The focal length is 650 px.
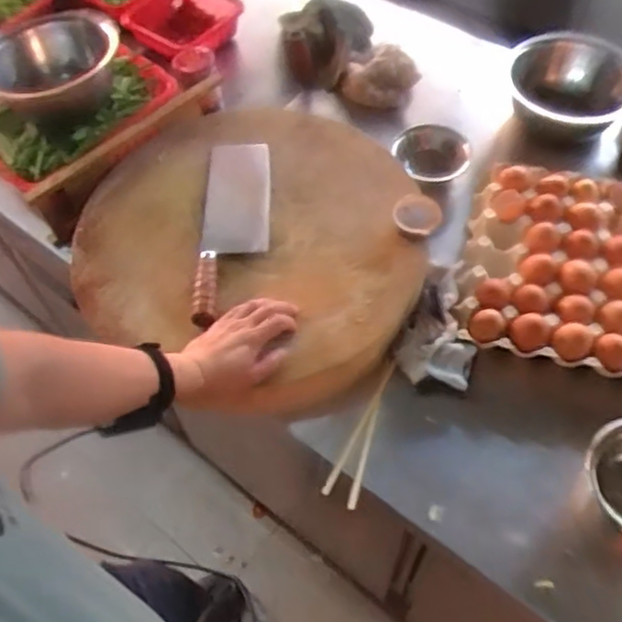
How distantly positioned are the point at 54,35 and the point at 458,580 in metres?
1.188

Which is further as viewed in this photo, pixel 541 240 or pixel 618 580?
pixel 541 240

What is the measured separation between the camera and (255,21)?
130.2 cm

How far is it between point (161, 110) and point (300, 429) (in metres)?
0.553

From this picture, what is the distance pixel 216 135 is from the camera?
100.5 cm

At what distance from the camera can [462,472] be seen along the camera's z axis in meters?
0.773

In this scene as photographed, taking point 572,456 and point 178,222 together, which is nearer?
point 572,456

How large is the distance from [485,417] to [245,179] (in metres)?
0.471

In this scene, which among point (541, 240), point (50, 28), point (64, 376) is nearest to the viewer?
point (64, 376)

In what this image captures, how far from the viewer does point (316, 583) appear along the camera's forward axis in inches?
61.10

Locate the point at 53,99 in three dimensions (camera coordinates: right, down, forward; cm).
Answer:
(-41.9, -34.4, 106.5)

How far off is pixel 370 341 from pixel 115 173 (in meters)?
0.483

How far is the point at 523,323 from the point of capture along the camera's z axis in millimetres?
809

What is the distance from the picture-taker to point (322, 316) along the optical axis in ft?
2.637

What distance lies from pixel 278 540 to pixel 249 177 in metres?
1.037

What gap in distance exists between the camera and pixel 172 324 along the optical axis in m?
0.809

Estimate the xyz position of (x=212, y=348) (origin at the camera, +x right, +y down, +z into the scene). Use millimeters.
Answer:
(-113, 42, 747)

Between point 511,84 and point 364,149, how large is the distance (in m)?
0.275

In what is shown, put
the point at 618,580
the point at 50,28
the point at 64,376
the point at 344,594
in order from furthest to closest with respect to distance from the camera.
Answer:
the point at 344,594
the point at 50,28
the point at 618,580
the point at 64,376

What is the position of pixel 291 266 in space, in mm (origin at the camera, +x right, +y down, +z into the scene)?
(-26, -58, 852)

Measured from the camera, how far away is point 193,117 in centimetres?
103.0

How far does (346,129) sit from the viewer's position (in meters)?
0.995

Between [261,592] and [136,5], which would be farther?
[261,592]
